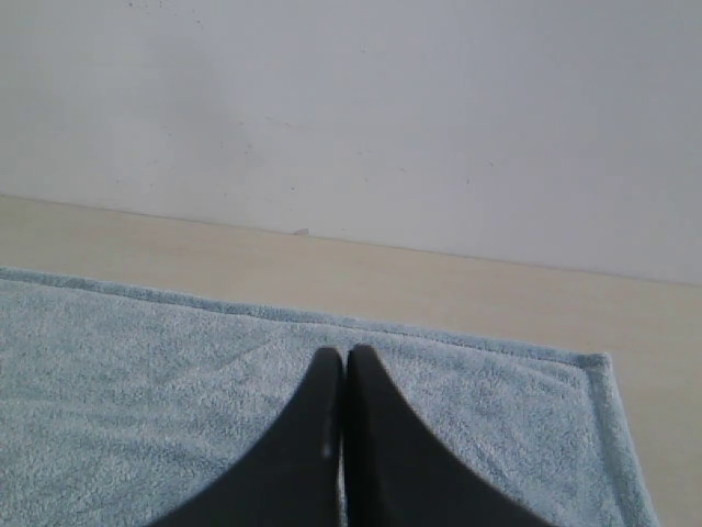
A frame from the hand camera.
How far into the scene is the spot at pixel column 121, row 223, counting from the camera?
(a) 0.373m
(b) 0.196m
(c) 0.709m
c
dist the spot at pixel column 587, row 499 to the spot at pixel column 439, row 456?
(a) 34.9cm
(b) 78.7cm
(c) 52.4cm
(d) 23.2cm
a
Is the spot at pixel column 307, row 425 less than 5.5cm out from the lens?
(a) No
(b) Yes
a
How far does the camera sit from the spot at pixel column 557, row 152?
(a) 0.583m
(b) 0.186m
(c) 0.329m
a
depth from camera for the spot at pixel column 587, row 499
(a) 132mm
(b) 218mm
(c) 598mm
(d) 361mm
d
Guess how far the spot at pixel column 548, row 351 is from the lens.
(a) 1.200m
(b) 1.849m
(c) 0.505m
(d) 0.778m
c
